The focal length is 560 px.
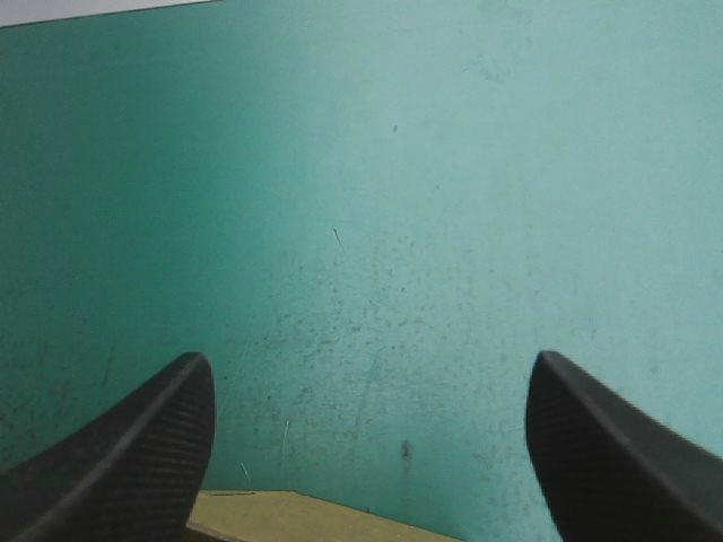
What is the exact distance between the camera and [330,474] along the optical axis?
32.4 centimetres

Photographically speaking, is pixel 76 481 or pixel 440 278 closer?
pixel 76 481

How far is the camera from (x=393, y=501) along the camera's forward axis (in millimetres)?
315

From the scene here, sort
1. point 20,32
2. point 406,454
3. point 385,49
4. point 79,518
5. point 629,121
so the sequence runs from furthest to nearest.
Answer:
point 20,32, point 385,49, point 629,121, point 406,454, point 79,518

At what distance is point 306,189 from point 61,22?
0.276 m

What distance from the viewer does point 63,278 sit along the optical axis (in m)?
0.389

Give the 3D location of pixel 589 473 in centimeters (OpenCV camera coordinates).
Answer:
(3.8, 3.8, 9.3)

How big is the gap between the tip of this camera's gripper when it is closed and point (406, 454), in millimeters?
221

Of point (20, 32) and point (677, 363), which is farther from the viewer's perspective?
point (20, 32)

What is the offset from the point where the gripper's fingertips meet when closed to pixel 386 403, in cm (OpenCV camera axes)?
(1.4, 6.3, 21.2)

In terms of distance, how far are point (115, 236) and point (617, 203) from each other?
1.119ft

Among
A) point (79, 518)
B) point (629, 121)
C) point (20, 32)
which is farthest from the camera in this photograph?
point (20, 32)

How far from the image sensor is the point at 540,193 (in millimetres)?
372

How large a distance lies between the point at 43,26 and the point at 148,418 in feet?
1.645

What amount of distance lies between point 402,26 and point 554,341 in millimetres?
261

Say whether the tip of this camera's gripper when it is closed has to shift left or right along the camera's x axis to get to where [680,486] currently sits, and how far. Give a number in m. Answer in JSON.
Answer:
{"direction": "right", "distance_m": 0.039}

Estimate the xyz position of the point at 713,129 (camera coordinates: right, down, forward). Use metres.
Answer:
(0.234, -0.077, 0.374)

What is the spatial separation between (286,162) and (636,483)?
0.352m

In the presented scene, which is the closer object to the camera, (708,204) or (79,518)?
(79,518)

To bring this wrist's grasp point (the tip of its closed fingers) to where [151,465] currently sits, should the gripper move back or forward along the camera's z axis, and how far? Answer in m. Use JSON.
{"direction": "back", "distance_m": 0.031}

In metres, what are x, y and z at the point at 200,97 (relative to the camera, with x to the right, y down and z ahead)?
(-0.124, -0.114, 0.433)

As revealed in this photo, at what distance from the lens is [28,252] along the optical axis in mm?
400

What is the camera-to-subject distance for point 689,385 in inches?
12.54

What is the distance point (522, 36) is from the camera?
0.418 m

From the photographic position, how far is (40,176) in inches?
16.65

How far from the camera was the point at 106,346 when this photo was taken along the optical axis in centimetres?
36.8

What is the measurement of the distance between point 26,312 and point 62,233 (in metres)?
0.059
